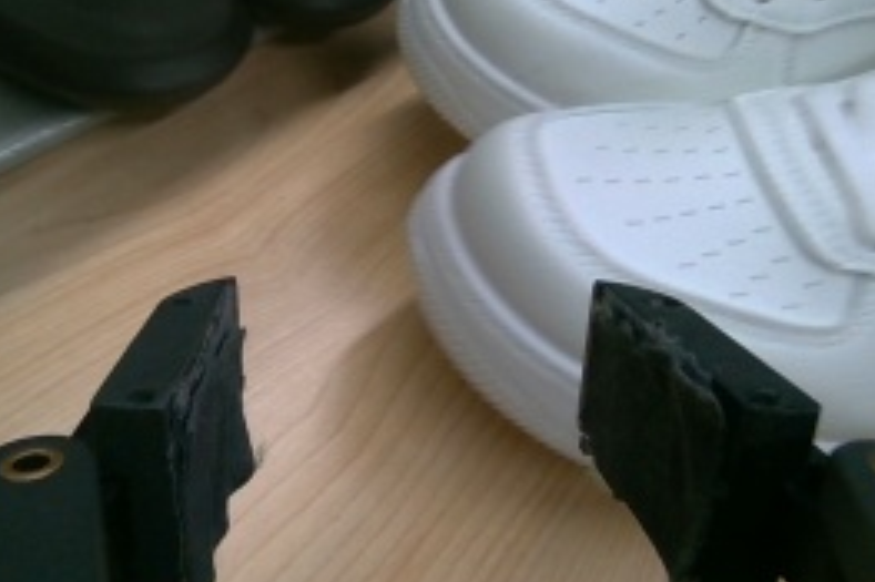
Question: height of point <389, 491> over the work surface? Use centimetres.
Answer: It's 0.0 centimetres up.

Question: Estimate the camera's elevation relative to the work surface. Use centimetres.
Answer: The camera is at 18.8 centimetres.

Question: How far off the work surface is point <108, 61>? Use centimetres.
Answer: Its height is 3.3 centimetres.

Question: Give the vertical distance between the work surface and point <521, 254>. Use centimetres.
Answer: It's 6.5 centimetres up.

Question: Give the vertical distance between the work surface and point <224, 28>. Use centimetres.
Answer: It's 3.5 centimetres up.

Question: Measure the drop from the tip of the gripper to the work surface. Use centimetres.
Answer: The tips are 9.9 centimetres up.

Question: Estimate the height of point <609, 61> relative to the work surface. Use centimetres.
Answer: It's 7.7 centimetres up.

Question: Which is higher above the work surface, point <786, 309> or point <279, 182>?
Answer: Point <786, 309> is higher.

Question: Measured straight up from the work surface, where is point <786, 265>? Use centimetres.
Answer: Its height is 8.7 centimetres.

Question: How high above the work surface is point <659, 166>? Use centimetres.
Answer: It's 8.3 centimetres up.

